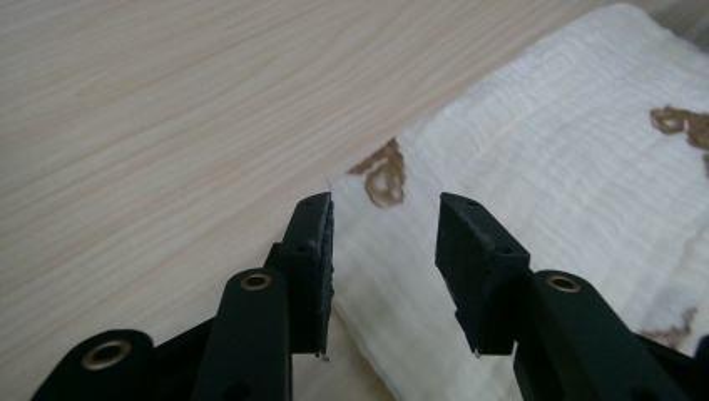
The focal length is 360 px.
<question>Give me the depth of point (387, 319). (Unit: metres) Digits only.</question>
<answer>0.146</answer>
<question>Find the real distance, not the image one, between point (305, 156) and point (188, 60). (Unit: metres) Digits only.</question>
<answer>0.112</answer>
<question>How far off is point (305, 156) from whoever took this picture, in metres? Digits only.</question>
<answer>0.190</answer>
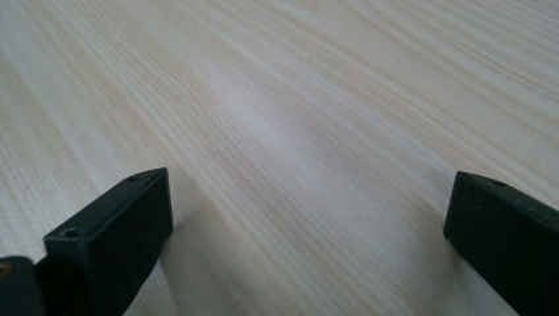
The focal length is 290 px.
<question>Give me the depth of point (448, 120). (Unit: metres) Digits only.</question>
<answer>0.117</answer>
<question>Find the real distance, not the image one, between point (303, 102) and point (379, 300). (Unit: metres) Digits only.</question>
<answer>0.079</answer>
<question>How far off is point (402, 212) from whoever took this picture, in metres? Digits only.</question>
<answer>0.100</answer>
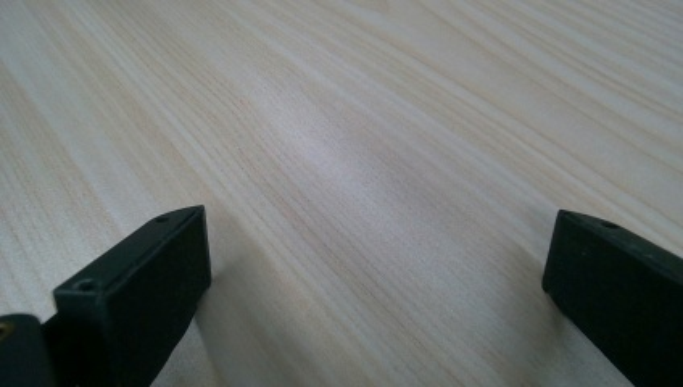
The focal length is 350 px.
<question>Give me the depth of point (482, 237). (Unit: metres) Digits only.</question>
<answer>0.103</answer>
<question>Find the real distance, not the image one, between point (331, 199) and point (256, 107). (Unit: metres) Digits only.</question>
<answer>0.046</answer>
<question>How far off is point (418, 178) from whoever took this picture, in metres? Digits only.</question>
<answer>0.112</answer>
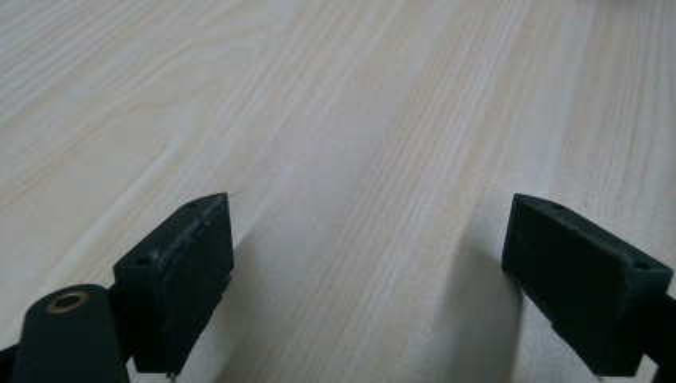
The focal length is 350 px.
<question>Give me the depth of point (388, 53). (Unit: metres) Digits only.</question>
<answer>0.145</answer>
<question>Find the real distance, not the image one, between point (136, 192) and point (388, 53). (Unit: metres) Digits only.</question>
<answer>0.110</answer>
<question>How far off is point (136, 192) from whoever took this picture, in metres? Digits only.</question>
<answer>0.115</answer>
